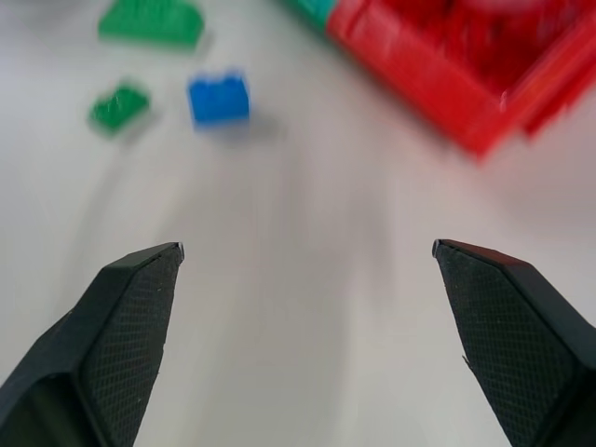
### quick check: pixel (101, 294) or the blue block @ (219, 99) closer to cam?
pixel (101, 294)

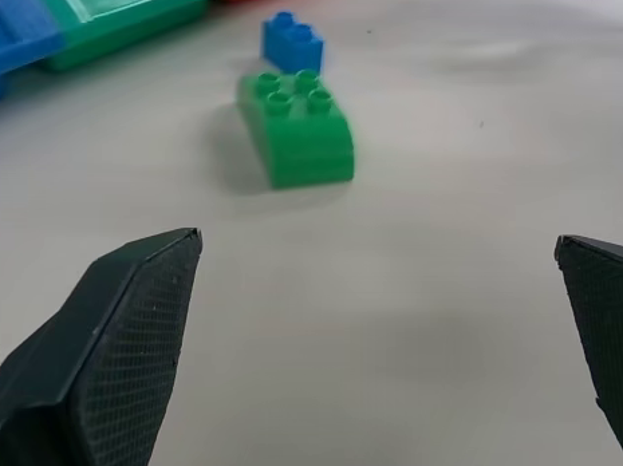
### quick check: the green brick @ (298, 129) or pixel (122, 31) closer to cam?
green brick @ (298, 129)

